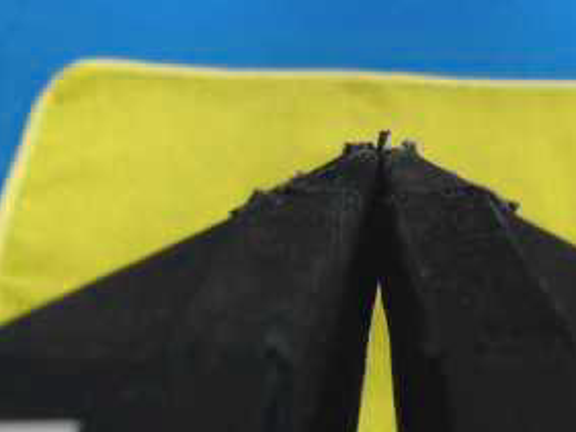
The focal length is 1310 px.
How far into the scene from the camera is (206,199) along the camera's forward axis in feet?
1.751

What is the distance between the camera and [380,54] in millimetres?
605

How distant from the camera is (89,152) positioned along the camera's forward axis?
55.5 cm

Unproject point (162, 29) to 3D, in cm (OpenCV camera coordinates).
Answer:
(-6.0, -8.9, 62.6)

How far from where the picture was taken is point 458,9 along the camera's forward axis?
62.8cm

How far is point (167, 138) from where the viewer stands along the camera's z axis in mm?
563

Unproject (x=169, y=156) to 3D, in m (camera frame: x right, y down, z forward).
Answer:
(-0.050, -0.025, 0.554)

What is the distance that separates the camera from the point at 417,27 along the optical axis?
618 mm

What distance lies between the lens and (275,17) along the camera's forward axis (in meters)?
0.629

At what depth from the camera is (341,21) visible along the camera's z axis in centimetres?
62.4

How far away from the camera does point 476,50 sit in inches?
23.76
